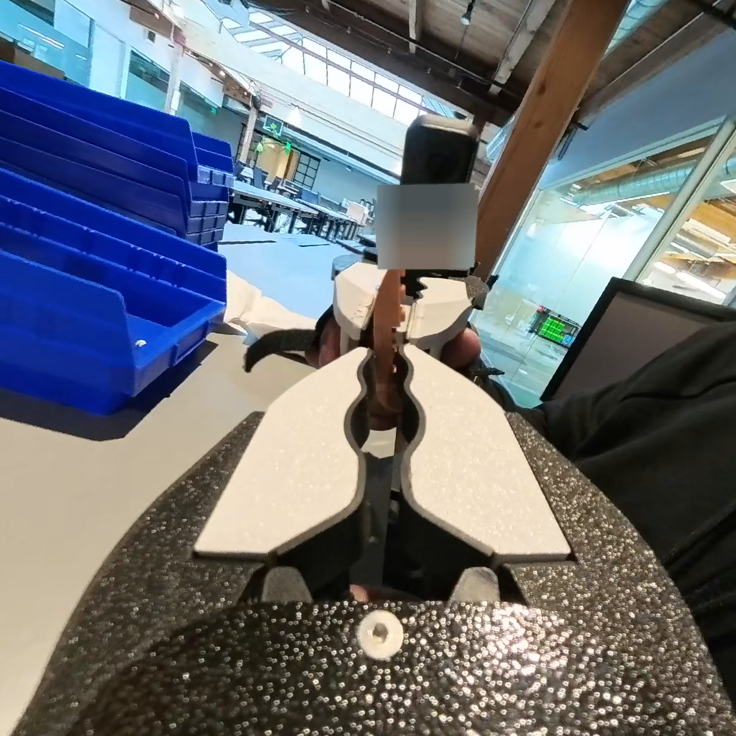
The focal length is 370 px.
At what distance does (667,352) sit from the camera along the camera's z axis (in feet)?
1.17

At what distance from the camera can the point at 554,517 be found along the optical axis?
66 mm

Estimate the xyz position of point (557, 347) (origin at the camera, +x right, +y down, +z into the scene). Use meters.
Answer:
(1.979, -0.208, 3.784)

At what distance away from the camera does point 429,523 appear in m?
0.07

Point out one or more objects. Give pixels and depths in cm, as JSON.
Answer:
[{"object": "black screen", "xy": [638, 322], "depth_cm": 71.7}, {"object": "brown studded lego plate", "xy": [380, 322], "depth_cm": 13.2}, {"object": "grey table", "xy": [38, 490], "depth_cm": 21.5}]

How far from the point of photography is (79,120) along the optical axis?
535 mm

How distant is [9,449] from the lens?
23.3 centimetres

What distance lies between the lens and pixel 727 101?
2319mm

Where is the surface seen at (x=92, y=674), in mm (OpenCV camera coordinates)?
(-36, 40, 49)

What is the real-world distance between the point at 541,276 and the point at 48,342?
4629mm

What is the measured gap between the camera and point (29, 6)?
196.10 inches

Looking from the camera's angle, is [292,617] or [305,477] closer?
[292,617]

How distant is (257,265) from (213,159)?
0.30 m

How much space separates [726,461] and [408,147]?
0.29m

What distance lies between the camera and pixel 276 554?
62mm

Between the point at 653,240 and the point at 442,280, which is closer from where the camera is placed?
the point at 442,280

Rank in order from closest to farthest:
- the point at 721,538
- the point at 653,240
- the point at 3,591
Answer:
the point at 3,591 < the point at 721,538 < the point at 653,240

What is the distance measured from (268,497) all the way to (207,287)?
416 mm
